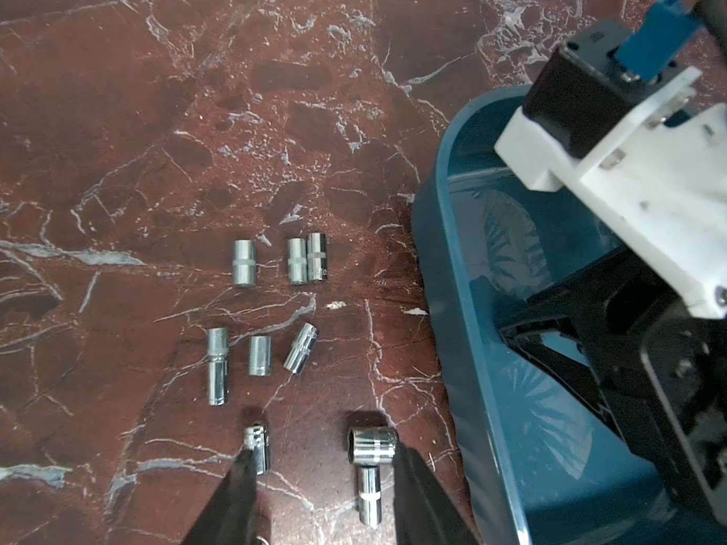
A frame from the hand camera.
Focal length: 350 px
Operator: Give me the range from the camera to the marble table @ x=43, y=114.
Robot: 0.182 m
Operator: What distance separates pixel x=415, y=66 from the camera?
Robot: 0.249 m
